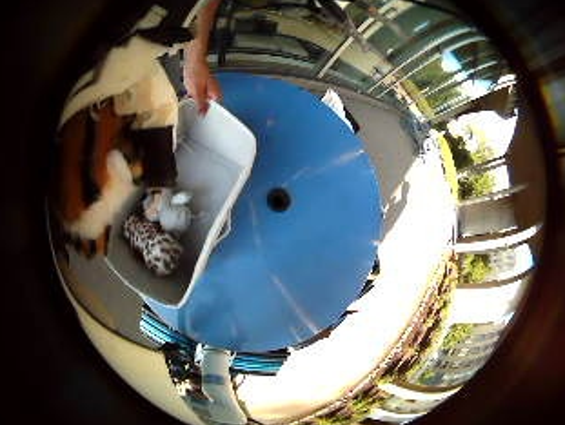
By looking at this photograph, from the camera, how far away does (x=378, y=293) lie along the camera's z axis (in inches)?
68.91

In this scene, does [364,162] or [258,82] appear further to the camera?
[364,162]

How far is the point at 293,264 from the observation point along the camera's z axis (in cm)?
41.8

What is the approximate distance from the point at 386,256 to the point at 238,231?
7.801 feet

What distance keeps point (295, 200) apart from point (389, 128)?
348.3cm

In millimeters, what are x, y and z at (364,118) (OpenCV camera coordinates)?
(1428, -1614, 1806)

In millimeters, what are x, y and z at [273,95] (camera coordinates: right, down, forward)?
(-46, -455, 423)

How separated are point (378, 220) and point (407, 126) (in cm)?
505.1

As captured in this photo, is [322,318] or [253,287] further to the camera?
[322,318]

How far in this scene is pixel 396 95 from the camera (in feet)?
7.178

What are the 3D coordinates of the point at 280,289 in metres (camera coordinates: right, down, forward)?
(-0.009, 0.236, 0.399)

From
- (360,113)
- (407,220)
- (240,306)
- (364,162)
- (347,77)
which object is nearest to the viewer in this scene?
(240,306)

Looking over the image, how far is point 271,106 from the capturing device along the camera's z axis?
0.419 metres

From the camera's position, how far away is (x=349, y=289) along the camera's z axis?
494 mm

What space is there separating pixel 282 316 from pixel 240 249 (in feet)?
0.868

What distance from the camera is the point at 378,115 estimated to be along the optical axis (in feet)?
6.762

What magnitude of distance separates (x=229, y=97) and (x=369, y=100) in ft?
9.421

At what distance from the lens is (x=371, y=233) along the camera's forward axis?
1.806ft

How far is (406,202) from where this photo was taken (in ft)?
6.954

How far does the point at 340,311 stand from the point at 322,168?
1.923 ft

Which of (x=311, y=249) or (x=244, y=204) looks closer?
(x=244, y=204)

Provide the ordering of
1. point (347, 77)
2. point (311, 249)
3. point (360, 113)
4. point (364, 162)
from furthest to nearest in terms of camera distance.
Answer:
point (360, 113) > point (347, 77) > point (364, 162) > point (311, 249)

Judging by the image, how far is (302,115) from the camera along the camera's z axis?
1.508ft
